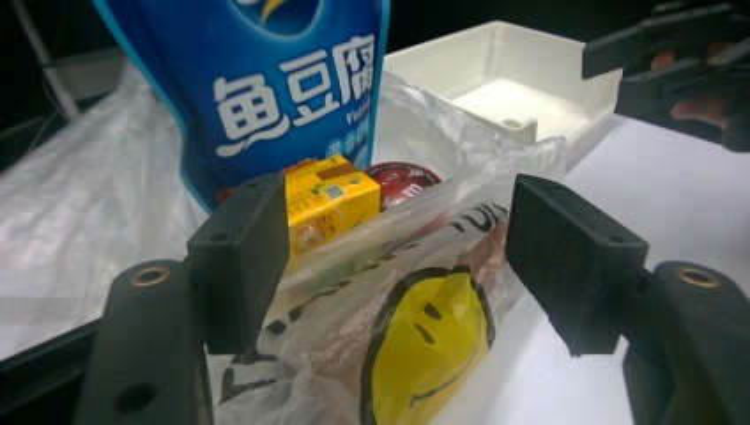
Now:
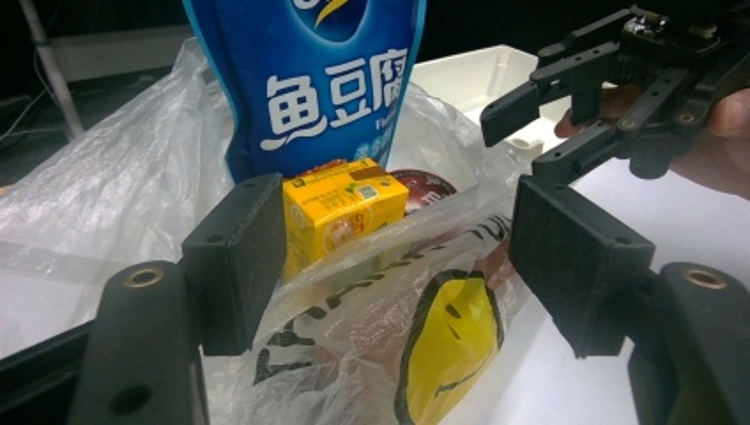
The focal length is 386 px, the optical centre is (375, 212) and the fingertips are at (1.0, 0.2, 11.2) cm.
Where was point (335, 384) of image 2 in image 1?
[289, 404]
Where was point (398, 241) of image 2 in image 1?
[368, 242]
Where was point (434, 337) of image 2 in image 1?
[400, 345]
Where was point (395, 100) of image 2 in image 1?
[367, 91]
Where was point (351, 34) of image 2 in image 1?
[306, 25]
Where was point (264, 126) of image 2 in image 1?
[217, 132]
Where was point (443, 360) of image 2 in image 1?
[414, 368]
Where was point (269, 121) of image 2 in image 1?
[222, 126]
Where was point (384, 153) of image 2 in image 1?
[364, 146]
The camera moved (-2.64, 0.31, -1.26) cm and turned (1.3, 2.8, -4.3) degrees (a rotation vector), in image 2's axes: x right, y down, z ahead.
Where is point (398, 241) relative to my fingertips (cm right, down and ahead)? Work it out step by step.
Match in image 1: (368, 242)
Lens distortion: small
Without the rotation = (368, 242) rotated by (-1.3, -2.8, 4.3) degrees = (347, 250)
Parallax in x = 347 − 398 = -51 px
Pixels from centre = 347 − 375 = -28 px
Depth = (focal length × move right − pixels from centre × move ahead) / parallax = (386 × (-2.64) − (-28) × (-1.26)) / (-51) = (-1019.04 − 35.28) / (-51) = -1054.32 / (-51) = 20.7 cm
Right of the camera = (x − centre x) × depth / focal length = (398 − 375) × 20.7 / 386 = 1.2 cm
Down from the camera = (y − centre y) × depth / focal length = (241 − 212) × 20.7 / 386 = 1.6 cm
Offset = (right, down, depth) − fingertips = (1.2, 1.6, 20.7) − (1.0, 0.2, 11.2) = (0.2, 1.4, 9.5) cm
Would the fingertips close on that exact spot? no
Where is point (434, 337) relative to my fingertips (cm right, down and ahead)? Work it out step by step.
Match in image 1: (400, 345)
Lens distortion: small
Without the rotation = (400, 345) rotated by (-1.3, -2.8, 4.3) degrees = (371, 355)
Parallax in x = 371 − 434 = -63 px
Pixels from centre = 371 − 375 = -4 px
Depth = (focal length × move right − pixels from centre × move ahead) / parallax = (386 × (-2.64) − (-4) × (-1.26)) / (-63) = (-1019.04 − 5.04) / (-63) = -1024.08 / (-63) = 16.3 cm
Right of the camera = (x − centre x) × depth / focal length = (434 − 375) × 16.3 / 386 = 2.5 cm
Down from the camera = (y − centre y) × depth / focal length = (337 − 212) × 16.3 / 386 = 5.3 cm
Offset = (right, down, depth) − fingertips = (2.5, 5.3, 16.3) − (1.0, 0.2, 11.2) = (1.5, 5.1, 5.1) cm
Would the fingertips close on that exact spot? no
